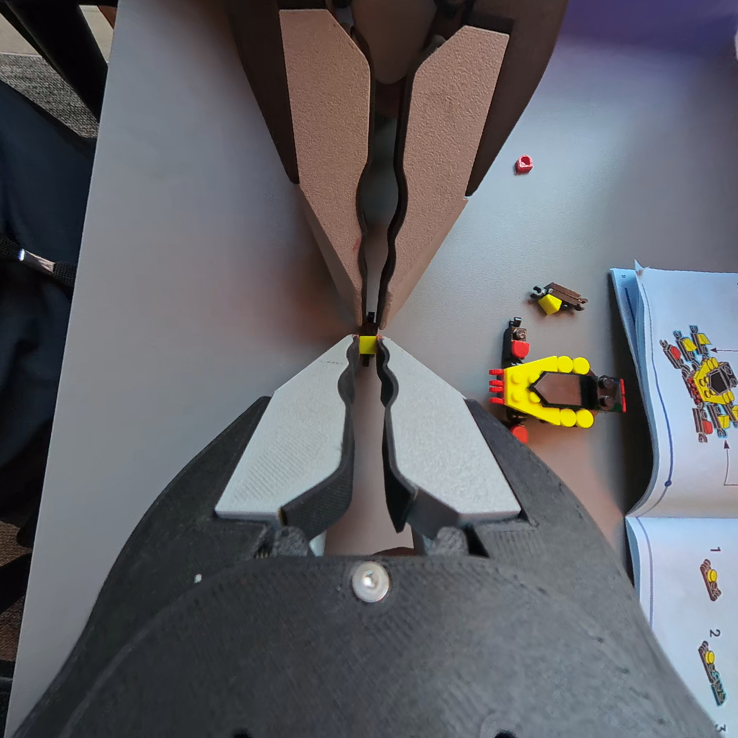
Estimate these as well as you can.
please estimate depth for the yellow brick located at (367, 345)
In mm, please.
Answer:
From where the picture was taken, the yellow brick located at (367, 345) is about 148 mm away.
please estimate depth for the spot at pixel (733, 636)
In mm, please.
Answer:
From where the picture was taken, the spot at pixel (733, 636) is about 149 mm away.
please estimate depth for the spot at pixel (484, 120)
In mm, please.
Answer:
From where the picture was taken, the spot at pixel (484, 120) is about 97 mm away.
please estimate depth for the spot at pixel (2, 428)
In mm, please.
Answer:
From where the picture was taken, the spot at pixel (2, 428) is about 186 mm away.
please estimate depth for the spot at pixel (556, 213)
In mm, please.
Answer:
From where the picture was taken, the spot at pixel (556, 213) is about 170 mm away.
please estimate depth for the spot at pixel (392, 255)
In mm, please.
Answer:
From where the picture was taken, the spot at pixel (392, 255) is about 125 mm away.
